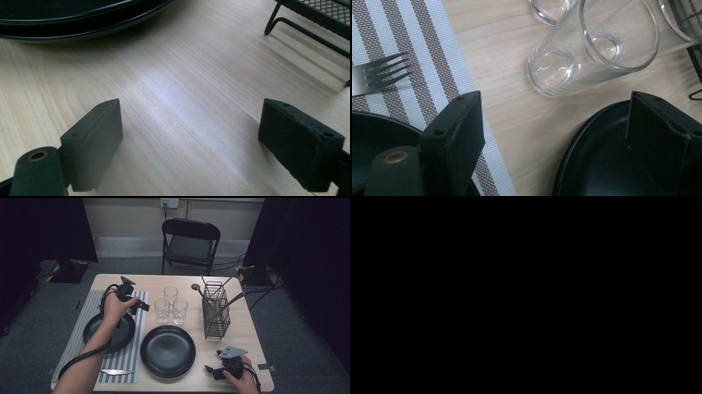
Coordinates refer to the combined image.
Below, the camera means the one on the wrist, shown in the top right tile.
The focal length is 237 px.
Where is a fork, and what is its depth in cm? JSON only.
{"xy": [358, 77], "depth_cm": 18.3}
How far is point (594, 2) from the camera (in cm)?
17.3
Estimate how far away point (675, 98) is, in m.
0.312
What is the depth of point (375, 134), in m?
0.164
